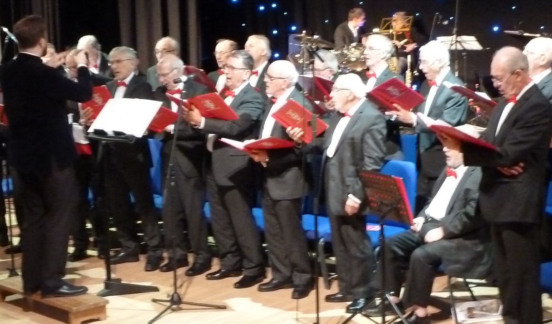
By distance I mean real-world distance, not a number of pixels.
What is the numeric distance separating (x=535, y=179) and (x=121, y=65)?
10.4 feet

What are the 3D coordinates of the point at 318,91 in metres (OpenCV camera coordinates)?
(0.30, -0.49, 4.69)

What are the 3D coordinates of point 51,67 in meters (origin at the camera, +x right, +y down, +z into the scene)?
(-1.30, -0.54, 3.91)

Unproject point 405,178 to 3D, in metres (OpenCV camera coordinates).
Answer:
(0.85, 0.11, 4.43)

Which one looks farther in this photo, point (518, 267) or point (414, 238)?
point (414, 238)

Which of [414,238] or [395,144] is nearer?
[414,238]

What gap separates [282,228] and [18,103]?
1.83 meters

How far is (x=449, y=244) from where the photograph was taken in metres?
3.78

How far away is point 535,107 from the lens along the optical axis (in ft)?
10.6

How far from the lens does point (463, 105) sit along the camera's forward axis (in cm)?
472

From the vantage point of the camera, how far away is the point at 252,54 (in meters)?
5.38

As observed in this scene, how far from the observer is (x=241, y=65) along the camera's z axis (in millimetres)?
4676

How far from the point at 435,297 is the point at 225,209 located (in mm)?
1589

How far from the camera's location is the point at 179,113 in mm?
4094

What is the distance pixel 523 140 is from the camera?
126 inches

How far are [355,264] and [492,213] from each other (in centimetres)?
106

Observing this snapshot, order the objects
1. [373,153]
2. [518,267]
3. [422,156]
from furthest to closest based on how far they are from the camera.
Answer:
[422,156]
[373,153]
[518,267]

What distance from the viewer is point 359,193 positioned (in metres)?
3.96

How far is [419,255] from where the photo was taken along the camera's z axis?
3791 millimetres

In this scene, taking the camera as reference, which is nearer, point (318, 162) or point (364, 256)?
point (364, 256)

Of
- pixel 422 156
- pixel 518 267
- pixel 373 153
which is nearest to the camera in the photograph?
pixel 518 267

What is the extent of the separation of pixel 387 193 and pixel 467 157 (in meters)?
0.44

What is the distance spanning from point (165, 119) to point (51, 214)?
100 cm
